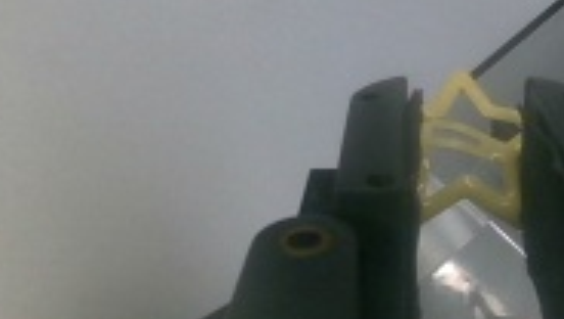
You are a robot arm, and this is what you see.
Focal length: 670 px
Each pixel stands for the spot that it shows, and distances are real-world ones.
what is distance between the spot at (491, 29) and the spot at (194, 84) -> 94 millimeters
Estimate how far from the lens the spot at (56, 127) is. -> 222 millimeters
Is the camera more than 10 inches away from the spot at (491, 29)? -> no
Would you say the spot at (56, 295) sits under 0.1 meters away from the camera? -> no
